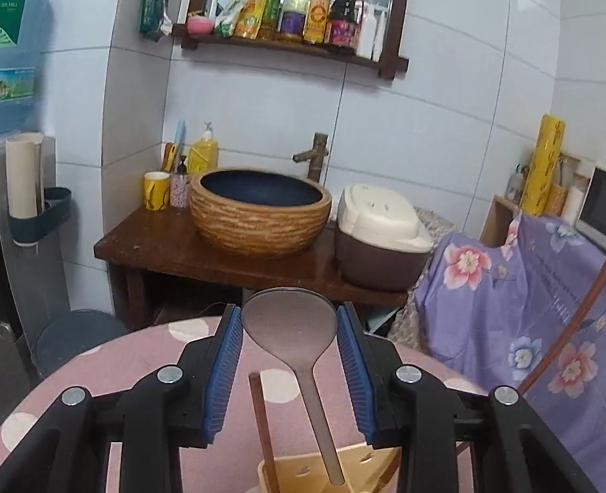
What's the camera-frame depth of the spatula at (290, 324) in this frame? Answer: 0.121 m
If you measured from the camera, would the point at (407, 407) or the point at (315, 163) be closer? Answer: the point at (407, 407)
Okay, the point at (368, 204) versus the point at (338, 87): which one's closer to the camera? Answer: the point at (368, 204)
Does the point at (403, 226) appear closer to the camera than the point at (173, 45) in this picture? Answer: yep
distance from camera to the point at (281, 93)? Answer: 1.007 m
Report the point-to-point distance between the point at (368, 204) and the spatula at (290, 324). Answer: 0.648 m
